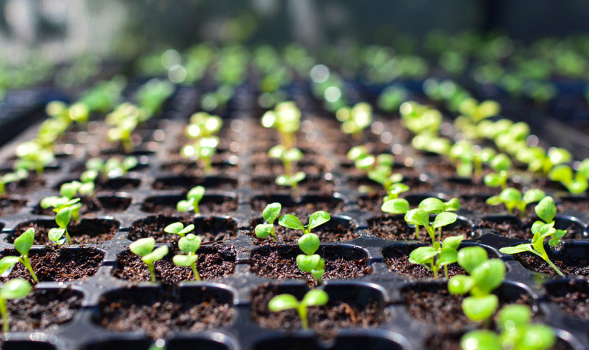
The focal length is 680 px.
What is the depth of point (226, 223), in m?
0.25
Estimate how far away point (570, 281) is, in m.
0.20
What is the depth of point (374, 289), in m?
0.20
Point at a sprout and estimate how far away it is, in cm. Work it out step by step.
Location: (541, 233)
Endpoints: (534, 253), (553, 199)
Apparent size = sqrt((553 - 534)**2 + (253 - 199)**2) = 57 px
True size ~ 1.8 cm
Distance = focal length * true size / apparent size = 680 * 1.8 / 57 = 21.5 cm
